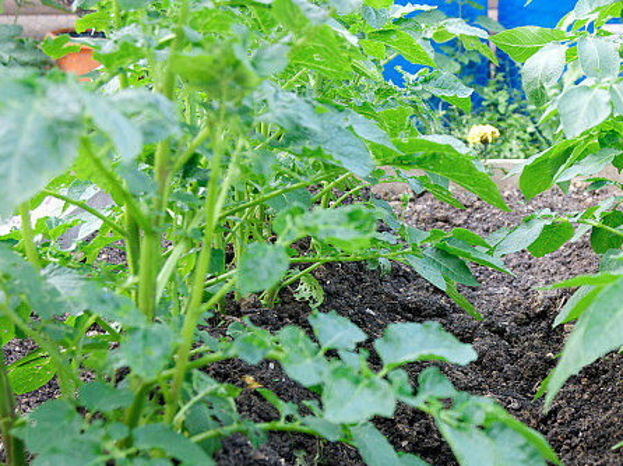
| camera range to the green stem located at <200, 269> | 1082 mm. |
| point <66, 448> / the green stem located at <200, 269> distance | 193 mm. |
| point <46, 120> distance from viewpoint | 916 mm. |
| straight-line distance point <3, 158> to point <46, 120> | 43 mm. |
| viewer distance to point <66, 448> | 1003 mm. |
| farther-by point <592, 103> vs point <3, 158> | 377 mm. |
